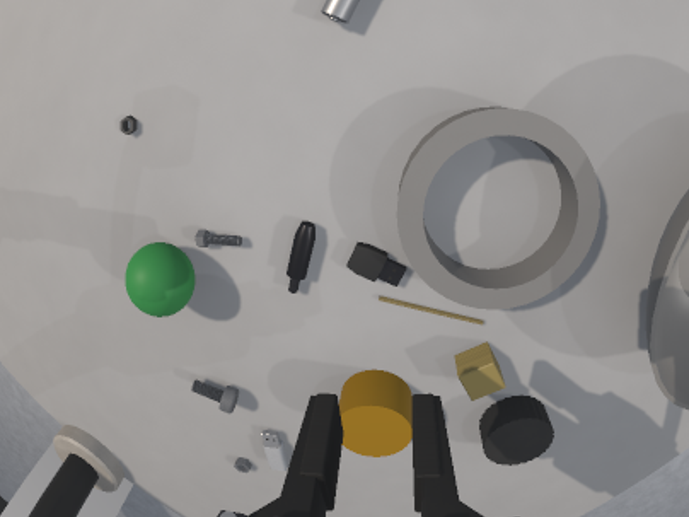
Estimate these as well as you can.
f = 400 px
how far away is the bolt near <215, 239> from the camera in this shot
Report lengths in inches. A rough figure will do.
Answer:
Roughly 8 inches from the viewpoint.
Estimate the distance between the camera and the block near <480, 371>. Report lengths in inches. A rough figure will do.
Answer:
Looks like 9 inches.
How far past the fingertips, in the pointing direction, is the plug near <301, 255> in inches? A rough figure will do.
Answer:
I'd say 4 inches.
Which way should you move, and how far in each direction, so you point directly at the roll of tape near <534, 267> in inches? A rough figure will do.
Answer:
That's 3 inches to the right and 0 inches up.
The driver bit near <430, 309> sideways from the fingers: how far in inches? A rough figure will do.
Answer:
1 inch to the right, approximately.
